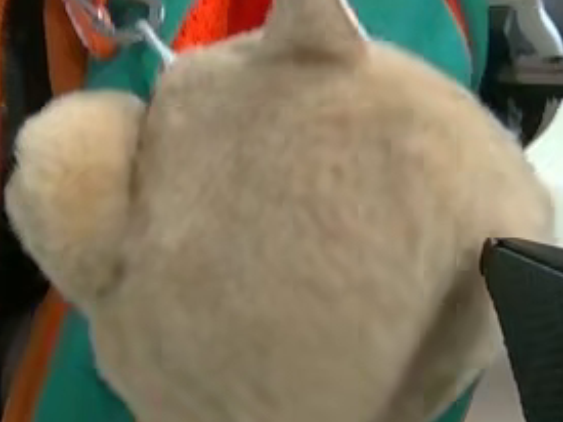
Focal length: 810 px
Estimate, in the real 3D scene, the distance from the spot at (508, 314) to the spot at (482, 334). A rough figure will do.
10 mm
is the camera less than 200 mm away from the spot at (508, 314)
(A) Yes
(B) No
(A)
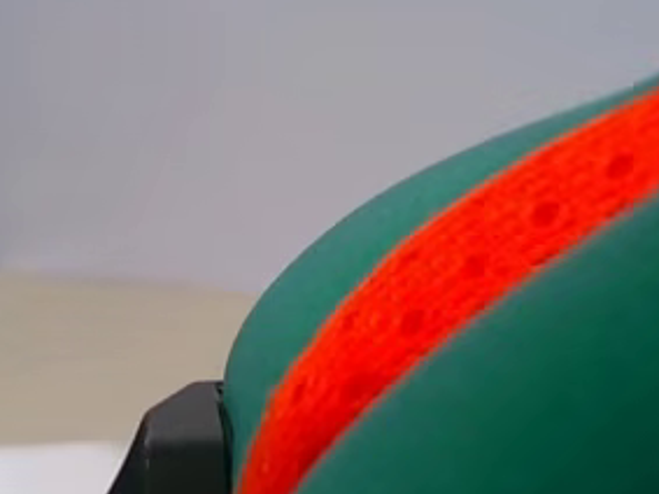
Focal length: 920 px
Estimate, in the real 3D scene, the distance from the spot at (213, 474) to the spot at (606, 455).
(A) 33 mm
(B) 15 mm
(A)
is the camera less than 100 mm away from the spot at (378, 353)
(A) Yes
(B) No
(A)
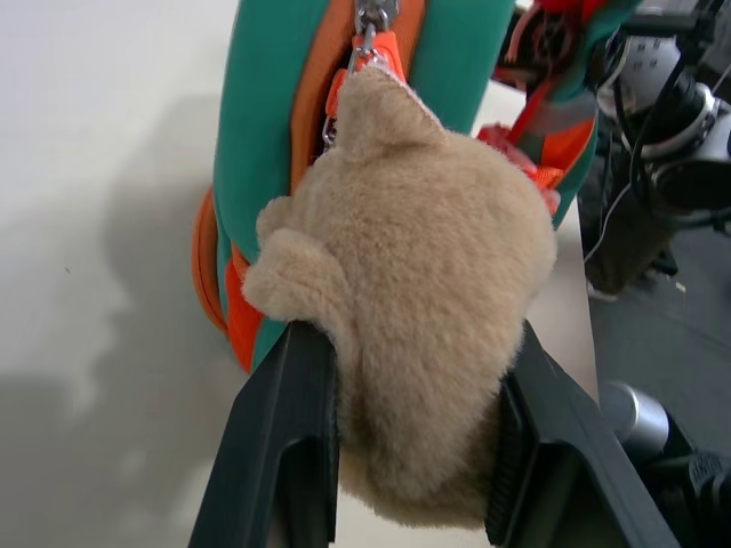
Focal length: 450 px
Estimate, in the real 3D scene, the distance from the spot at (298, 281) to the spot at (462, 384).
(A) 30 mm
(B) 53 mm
(A)
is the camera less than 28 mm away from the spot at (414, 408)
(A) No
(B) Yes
(A)
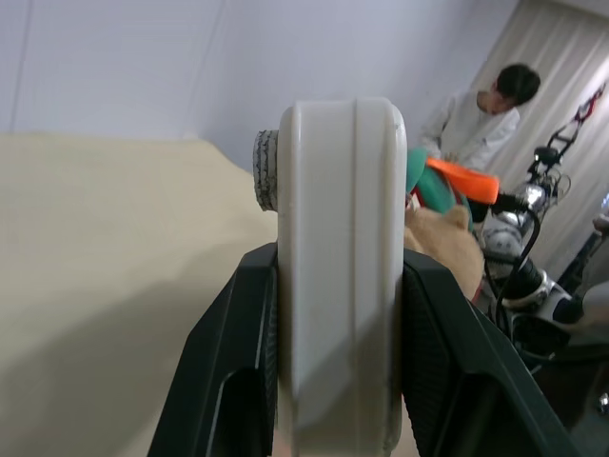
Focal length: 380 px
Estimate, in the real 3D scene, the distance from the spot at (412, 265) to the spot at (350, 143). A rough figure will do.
29 mm
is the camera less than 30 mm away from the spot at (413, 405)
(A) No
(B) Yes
(A)
